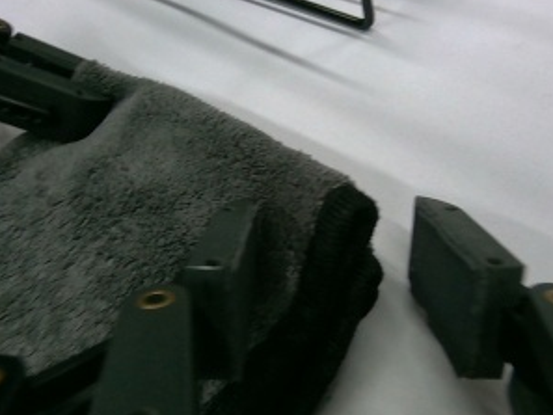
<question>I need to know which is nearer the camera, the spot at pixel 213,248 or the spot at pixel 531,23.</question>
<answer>The spot at pixel 213,248, by the look of it.</answer>
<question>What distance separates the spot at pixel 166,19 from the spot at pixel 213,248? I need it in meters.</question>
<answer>Somewhere around 0.178 m.</answer>
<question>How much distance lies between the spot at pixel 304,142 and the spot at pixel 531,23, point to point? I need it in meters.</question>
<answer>It comes to 0.093 m.</answer>
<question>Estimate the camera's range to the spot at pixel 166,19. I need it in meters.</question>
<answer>Roughly 0.211 m from the viewpoint.</answer>
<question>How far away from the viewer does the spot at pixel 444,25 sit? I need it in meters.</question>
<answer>It's 0.151 m away.</answer>
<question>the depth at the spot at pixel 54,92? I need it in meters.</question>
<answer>Somewhere near 0.148 m.</answer>
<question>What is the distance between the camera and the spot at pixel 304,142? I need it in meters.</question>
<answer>Estimated at 0.145 m.</answer>
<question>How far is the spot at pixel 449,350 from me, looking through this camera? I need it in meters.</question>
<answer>The spot at pixel 449,350 sits about 0.084 m away.</answer>
